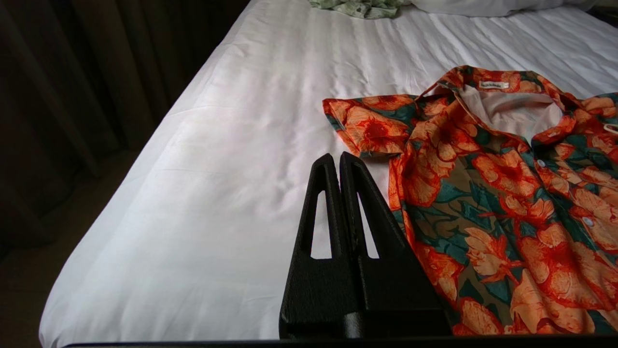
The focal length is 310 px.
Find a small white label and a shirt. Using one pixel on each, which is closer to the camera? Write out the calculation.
Small white label: at (485, 83), depth ~ 65.0 cm
Shirt: at (503, 196), depth ~ 40.2 cm
Compare the depths: 40.2 < 65.0
Closer: shirt
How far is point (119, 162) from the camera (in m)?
1.274
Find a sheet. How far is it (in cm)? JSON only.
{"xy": [172, 276], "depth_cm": 26.9}
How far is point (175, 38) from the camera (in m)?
1.668
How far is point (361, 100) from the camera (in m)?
0.570
